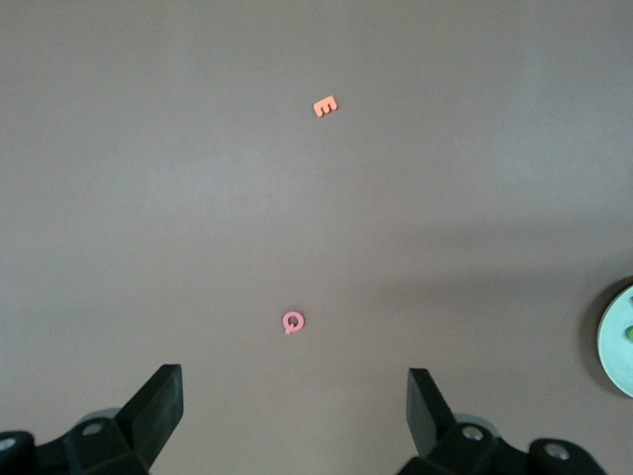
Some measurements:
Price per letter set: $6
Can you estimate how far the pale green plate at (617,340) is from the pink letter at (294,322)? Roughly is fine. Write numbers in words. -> four hundred ninety-six millimetres
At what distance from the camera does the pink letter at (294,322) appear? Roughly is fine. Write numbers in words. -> six hundred fifteen millimetres
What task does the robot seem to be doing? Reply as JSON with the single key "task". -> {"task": "picking up small letters and putting them in a dish"}
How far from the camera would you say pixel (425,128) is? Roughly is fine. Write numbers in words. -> five hundred sixty-nine millimetres
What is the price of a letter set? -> A letter set costs $6.
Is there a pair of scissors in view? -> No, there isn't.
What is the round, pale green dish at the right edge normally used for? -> It is normally used for holding or serving things such as food.
